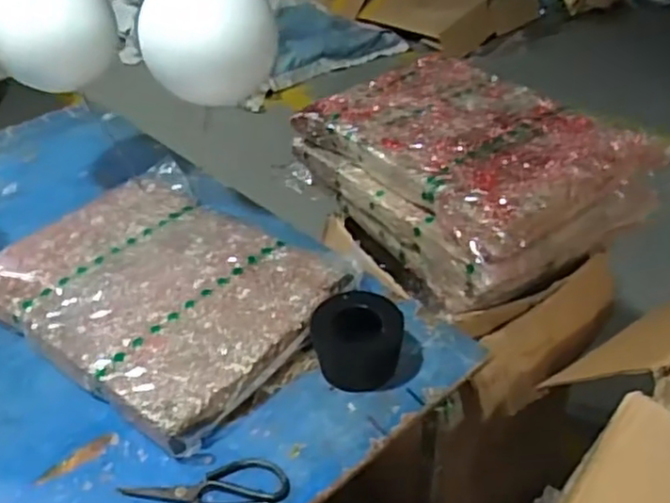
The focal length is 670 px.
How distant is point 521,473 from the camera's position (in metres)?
1.40

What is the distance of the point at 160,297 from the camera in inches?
37.72

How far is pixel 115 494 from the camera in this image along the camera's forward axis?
0.77 m

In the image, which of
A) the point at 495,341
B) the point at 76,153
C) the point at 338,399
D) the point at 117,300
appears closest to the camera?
the point at 338,399

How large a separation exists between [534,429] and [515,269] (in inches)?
22.52

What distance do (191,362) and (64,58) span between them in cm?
62.8

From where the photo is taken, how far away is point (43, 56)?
3.693ft

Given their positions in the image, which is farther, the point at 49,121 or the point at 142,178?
the point at 49,121

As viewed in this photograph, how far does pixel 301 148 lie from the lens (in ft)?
4.29

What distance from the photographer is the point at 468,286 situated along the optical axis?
3.286ft

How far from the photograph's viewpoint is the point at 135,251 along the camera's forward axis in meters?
1.06

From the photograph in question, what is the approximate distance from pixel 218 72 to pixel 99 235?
1.104 feet

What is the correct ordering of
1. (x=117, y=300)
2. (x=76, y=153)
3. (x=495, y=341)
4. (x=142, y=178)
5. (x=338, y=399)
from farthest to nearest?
(x=76, y=153), (x=142, y=178), (x=495, y=341), (x=117, y=300), (x=338, y=399)

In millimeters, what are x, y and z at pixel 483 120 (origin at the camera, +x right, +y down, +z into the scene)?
(258, -229, 1178)

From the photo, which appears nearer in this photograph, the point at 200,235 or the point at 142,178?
the point at 200,235

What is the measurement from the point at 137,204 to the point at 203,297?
31.0cm

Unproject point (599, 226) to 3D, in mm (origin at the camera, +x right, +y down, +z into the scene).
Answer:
(426, -40, 1090)

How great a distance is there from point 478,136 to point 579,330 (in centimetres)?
37.3

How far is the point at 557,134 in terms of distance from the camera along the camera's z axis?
111.2 centimetres

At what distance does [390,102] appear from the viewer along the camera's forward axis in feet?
4.10

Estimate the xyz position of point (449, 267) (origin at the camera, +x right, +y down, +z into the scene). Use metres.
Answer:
(0.174, 0.025, 1.029)

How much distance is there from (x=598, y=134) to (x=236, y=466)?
77.4cm

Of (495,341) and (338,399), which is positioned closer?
(338,399)
